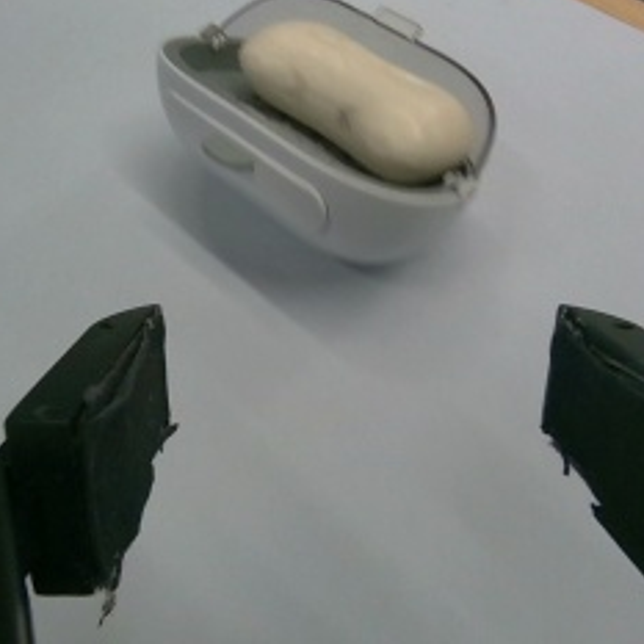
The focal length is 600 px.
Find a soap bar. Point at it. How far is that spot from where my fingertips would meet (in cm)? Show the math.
Where the fingertips would meet: at (353, 347), depth ~ 11.2 cm
Soap bar: at (385, 114), depth ~ 20.0 cm
Forward = object depth - fingertip depth = 20.0 - 11.2 = 8.8 cm
Right of the fingertips ~ 1.8 cm
Down from the fingertips ~ -7.2 cm
Total distance = sqrt(forward**2 + right**2 + down**2) = sqrt(8.8**2 + 1.8**2 + (-7.2)**2) = 11.5 cm
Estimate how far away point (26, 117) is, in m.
0.286
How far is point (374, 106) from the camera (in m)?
0.202
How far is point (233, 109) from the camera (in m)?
0.198
